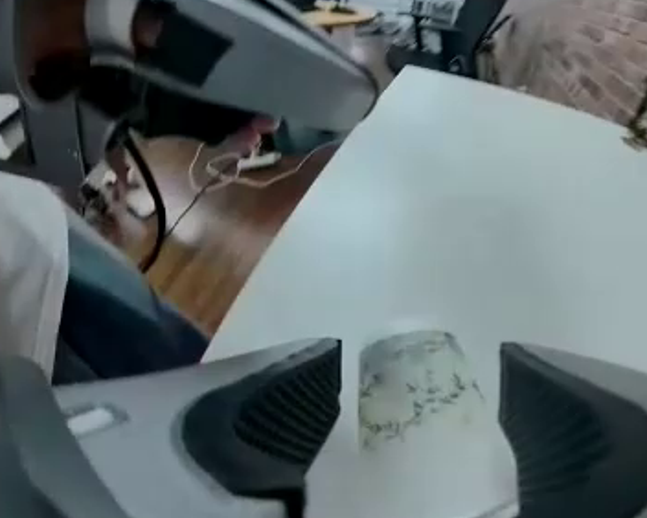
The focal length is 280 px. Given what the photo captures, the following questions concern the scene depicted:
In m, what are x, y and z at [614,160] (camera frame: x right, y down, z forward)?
(0.466, -0.145, 0.268)

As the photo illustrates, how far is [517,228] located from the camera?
0.224 meters

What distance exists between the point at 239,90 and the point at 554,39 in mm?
1780

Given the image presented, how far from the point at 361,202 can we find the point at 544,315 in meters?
0.192

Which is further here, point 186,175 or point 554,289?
point 186,175

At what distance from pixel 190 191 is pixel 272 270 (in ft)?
5.142

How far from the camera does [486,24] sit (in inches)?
39.51

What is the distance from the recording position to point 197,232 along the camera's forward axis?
139.9 centimetres

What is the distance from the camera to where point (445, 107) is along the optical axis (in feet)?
1.218

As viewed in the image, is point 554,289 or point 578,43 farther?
point 578,43

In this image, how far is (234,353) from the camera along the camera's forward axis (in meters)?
0.196

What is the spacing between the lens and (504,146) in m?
0.302

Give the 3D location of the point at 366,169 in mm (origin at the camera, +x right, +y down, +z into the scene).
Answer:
(44, -96, 290)

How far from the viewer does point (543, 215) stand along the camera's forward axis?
0.228m

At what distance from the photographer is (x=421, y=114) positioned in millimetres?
358

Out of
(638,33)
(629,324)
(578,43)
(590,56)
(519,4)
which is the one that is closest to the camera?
(629,324)

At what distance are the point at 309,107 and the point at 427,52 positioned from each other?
7.032 ft

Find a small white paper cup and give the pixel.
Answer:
[414,427]
